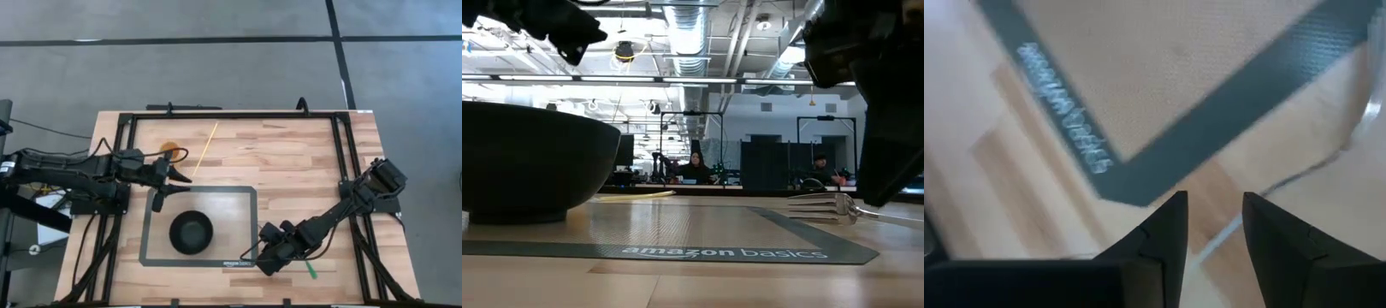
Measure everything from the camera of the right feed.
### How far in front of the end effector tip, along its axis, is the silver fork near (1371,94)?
0.7 inches

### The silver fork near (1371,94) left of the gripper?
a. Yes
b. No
b

